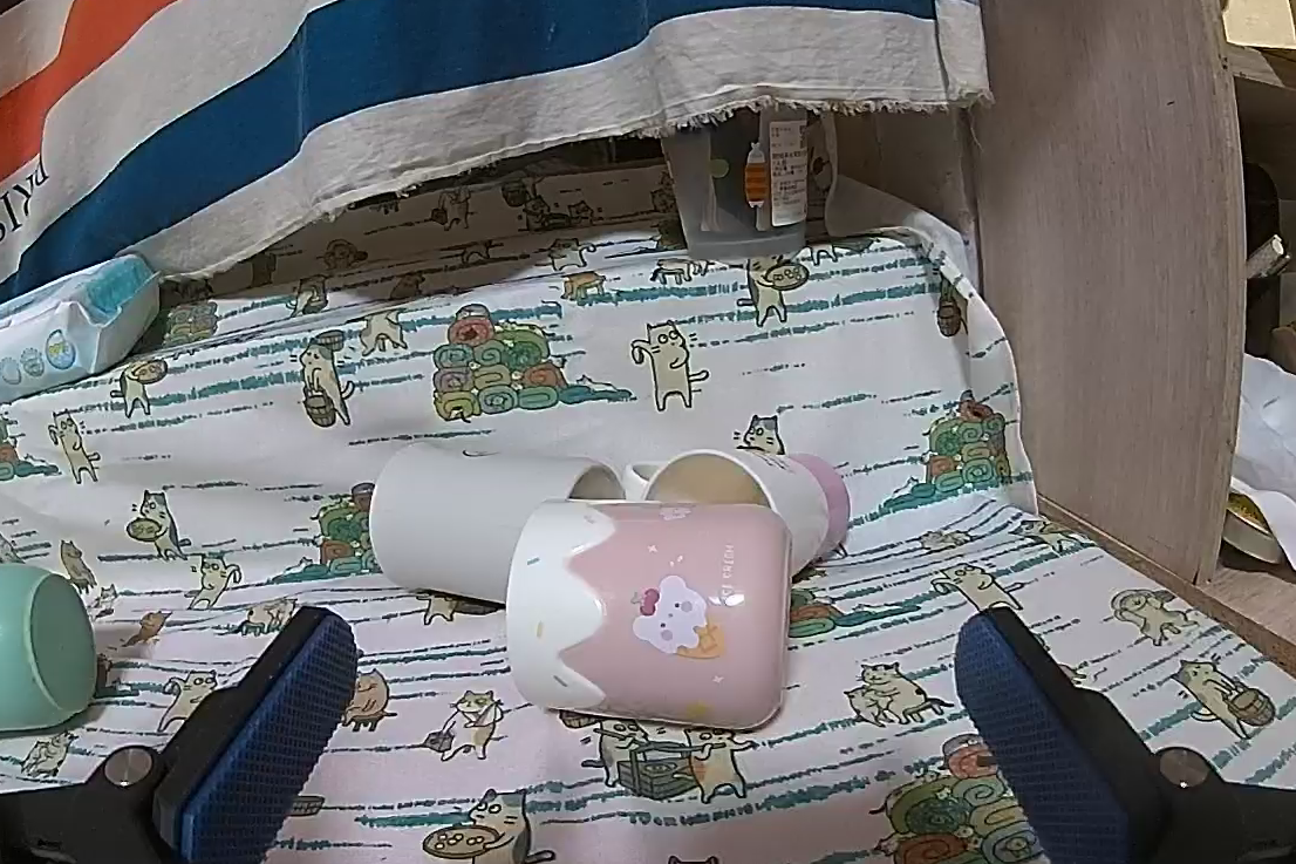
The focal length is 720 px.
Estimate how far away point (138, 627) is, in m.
0.345
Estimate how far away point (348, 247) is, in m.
0.514
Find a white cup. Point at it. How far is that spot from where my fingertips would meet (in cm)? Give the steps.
Where the fingertips would meet: at (665, 600), depth ≈ 12.9 cm
White cup: at (447, 509), depth ≈ 33.5 cm
Ahead = object depth − fingertip depth = 33.5 − 12.9 = 20.6 cm
Right of the fingertips ≈ -10.3 cm
Down from the fingertips ≈ 1.5 cm
Total distance = √(ahead² + right² + down²) = √(20.6² + (-10.3)² + 1.5²) = 23.1 cm
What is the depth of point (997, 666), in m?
0.096
